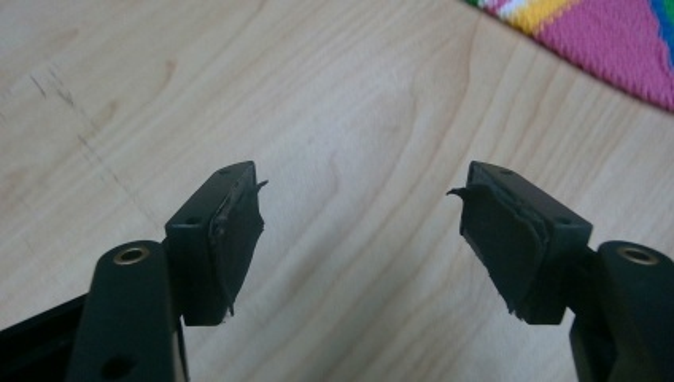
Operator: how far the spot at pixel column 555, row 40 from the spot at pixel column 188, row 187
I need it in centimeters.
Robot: Roughly 18.1 centimeters.
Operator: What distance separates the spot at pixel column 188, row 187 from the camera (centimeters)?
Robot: 14.1 centimeters or so.
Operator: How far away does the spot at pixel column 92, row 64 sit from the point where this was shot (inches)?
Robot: The spot at pixel column 92, row 64 sits about 6.5 inches away.
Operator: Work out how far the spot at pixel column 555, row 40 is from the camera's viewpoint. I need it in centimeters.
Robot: The spot at pixel column 555, row 40 sits about 16.4 centimeters away.
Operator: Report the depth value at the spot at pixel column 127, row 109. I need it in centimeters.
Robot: 15.6 centimeters from the camera.
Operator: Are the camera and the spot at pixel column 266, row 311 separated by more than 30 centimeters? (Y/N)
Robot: N
